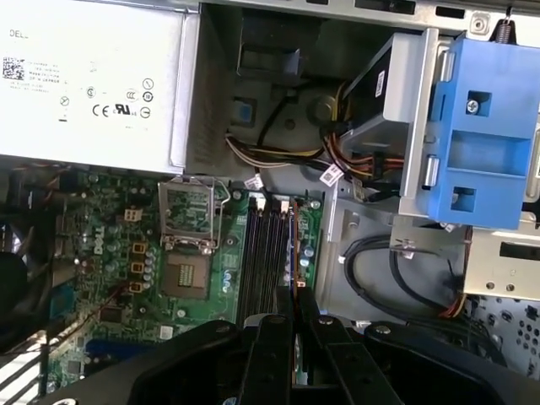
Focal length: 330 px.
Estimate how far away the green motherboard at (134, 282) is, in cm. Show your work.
Real span ≈ 15.8 cm
Edge pixels: (71, 279), (240, 289)
Span in the image = √((240 − 71)² + (289 − 279)²) = 169 px
Distance from the camera = focal length × real span ÷ span in the image = 330 × 15.8 ÷ 169 = 30.9 cm
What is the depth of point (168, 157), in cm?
16.0
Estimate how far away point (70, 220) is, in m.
0.305
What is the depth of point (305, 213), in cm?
30.7
